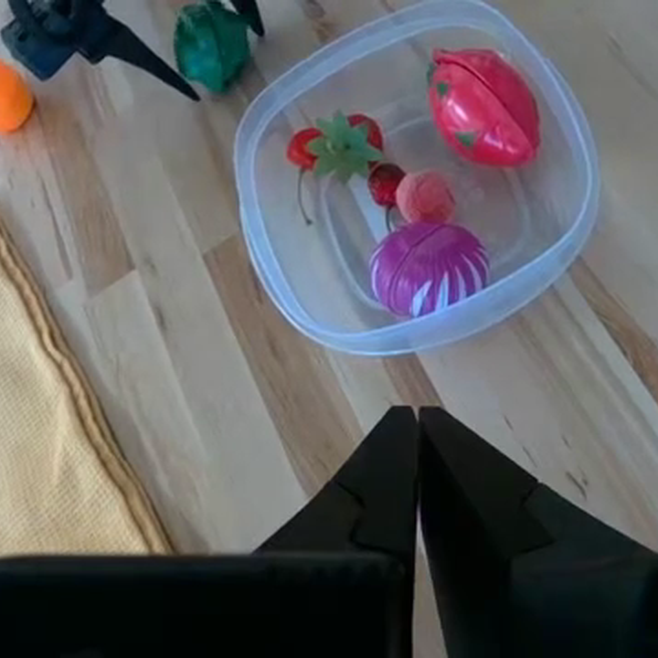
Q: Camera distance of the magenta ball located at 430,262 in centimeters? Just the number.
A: 26.9
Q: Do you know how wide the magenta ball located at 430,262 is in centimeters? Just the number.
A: 5.4
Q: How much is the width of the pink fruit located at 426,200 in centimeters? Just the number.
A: 2.7
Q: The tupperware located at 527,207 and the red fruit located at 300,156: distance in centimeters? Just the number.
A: 12.4
